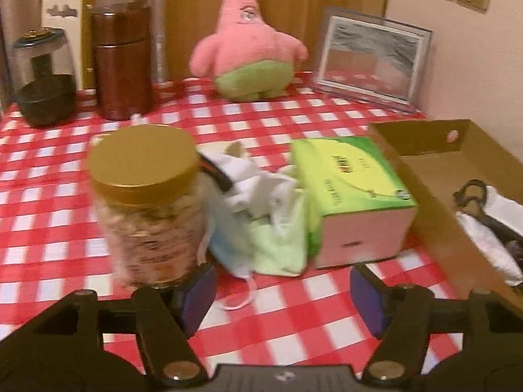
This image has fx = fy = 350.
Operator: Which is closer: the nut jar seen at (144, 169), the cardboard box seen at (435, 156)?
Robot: The nut jar
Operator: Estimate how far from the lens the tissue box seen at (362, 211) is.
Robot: Approximately 31.1 centimeters
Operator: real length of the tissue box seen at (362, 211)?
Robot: Approximately 14.3 centimeters
